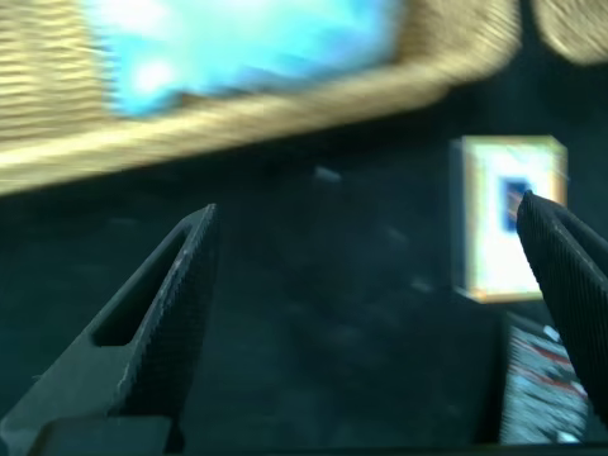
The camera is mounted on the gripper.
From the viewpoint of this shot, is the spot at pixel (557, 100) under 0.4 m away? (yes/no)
yes
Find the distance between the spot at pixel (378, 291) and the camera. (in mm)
246
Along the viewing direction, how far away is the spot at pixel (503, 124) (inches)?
9.9
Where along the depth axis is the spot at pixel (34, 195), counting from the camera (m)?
0.220
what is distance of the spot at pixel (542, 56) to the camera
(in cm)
25.2
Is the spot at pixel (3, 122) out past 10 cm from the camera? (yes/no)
yes
